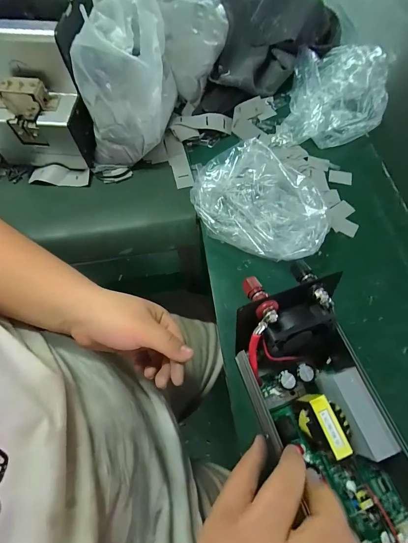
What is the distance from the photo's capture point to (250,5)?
471 millimetres

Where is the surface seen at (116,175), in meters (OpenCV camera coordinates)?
(-0.124, -0.137, 0.401)

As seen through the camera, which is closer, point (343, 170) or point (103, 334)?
point (103, 334)

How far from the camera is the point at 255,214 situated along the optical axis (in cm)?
36.2

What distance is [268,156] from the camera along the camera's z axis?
365mm

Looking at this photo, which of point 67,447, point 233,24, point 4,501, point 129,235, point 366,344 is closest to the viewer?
point 4,501

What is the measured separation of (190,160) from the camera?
425 mm

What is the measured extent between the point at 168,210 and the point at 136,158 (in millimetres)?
88

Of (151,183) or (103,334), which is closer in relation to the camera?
(103,334)

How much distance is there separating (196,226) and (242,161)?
107 mm

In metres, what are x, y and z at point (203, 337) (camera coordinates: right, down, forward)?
(-0.001, 0.124, 0.530)

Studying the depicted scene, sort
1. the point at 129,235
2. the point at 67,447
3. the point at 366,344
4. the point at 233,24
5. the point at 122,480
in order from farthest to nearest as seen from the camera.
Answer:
the point at 233,24, the point at 129,235, the point at 366,344, the point at 122,480, the point at 67,447

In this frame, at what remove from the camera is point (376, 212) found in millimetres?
393

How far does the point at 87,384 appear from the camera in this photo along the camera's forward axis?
303mm

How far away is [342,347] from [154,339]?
0.19 m

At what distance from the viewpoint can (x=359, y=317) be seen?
327 millimetres

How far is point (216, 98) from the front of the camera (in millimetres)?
438

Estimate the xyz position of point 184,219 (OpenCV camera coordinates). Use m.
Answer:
(-0.028, -0.073, 0.390)

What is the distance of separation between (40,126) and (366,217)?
439mm

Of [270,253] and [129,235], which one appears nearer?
[270,253]

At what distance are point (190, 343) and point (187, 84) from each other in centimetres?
42.8

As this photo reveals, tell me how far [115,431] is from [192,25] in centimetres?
54.3

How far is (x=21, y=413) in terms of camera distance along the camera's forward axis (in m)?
0.21
